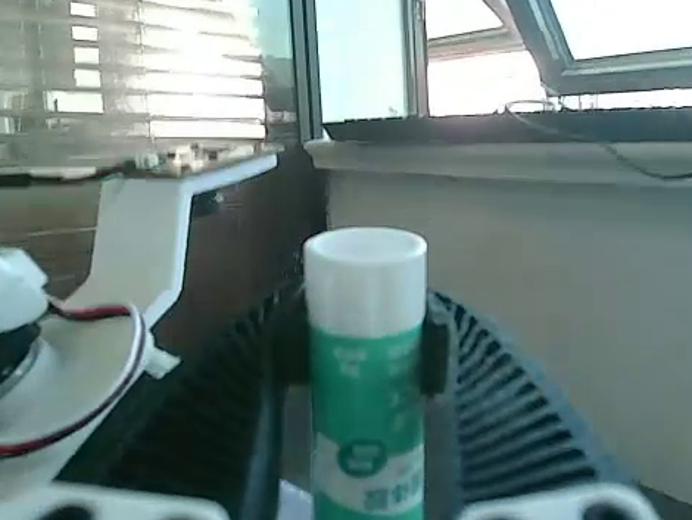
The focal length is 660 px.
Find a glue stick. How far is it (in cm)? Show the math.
Location: (362, 373)
Edge pixels: (311, 376), (420, 376)
Size in the image = 420 - 311 = 109 px
Actual size: about 1.9 cm
Depth = focal length * actual size / size in the image = 660 * 1.9 / 109 = 11.5 cm
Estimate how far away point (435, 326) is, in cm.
11.6
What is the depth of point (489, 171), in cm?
58.1
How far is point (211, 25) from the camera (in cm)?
76.0
